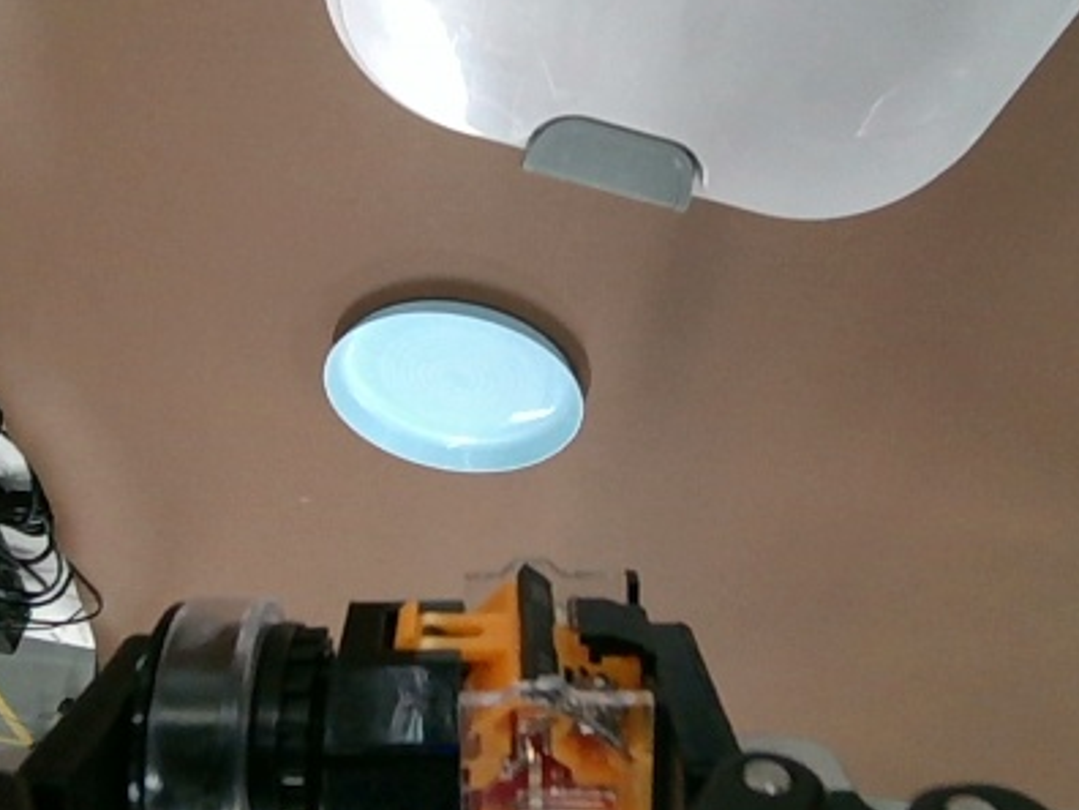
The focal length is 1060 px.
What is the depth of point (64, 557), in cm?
106.4
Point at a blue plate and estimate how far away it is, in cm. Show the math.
Pixel: (448, 385)
Edge pixels: (325, 385), (579, 385)
Size in the image = 579 - 325 = 254 px
Actual size ~ 18.1 cm
Depth = focal length * actual size / size in the image = 1060 * 18.1 / 254 = 75.5 cm
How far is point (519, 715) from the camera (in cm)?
12.8
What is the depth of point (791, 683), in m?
1.021
